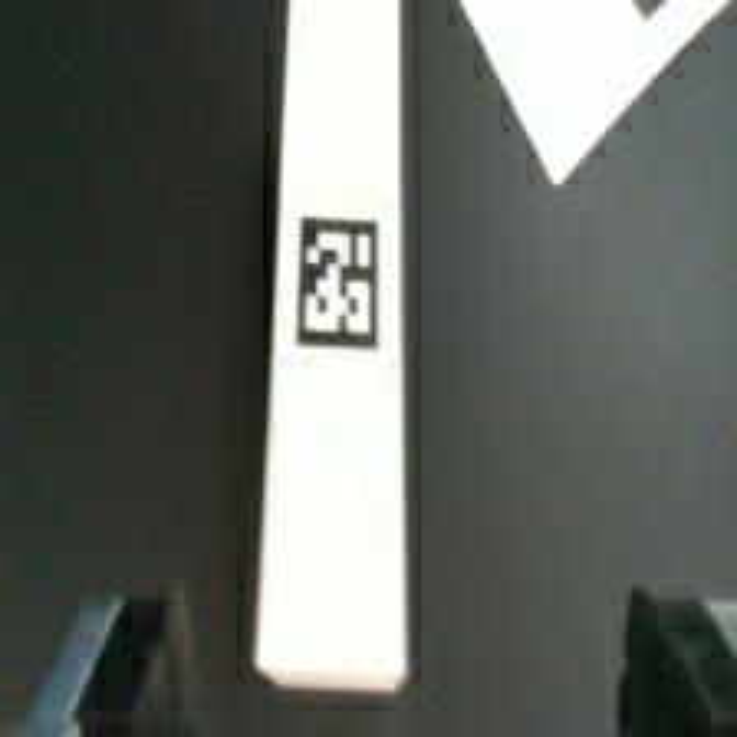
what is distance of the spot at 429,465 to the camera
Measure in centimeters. 14.9 cm
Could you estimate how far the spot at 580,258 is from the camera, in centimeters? 16.5 cm
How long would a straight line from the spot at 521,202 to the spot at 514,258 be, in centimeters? 1.2 cm
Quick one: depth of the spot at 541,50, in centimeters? 18.2 cm
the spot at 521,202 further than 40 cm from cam Nope
